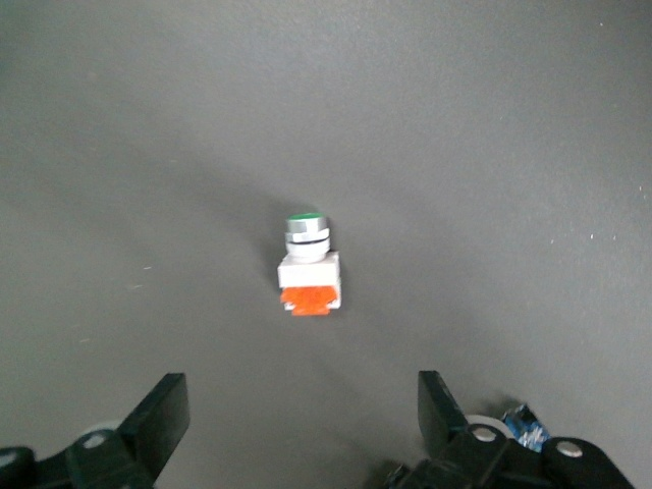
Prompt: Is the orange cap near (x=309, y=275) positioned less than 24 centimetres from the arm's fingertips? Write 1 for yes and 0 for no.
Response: 1

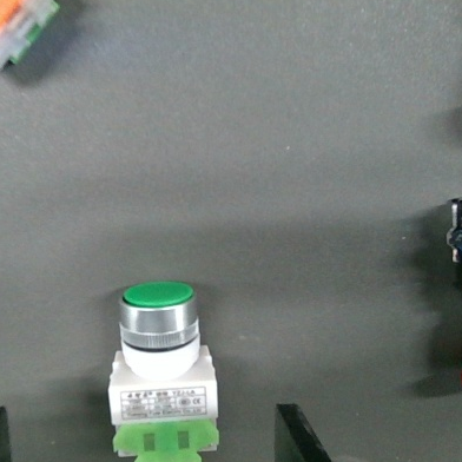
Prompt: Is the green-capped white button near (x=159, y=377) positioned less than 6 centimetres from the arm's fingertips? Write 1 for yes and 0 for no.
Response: 1

